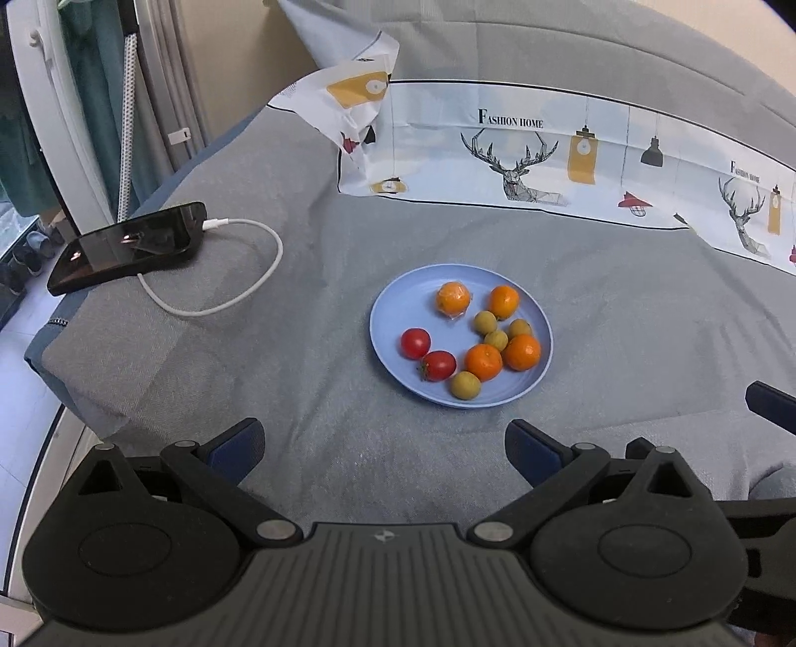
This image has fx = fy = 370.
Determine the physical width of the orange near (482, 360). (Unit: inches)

1.5 in.

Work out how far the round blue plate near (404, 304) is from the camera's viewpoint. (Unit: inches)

16.6 in.

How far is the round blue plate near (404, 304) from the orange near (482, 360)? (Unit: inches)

4.6 in.

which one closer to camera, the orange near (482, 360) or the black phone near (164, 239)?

The black phone.

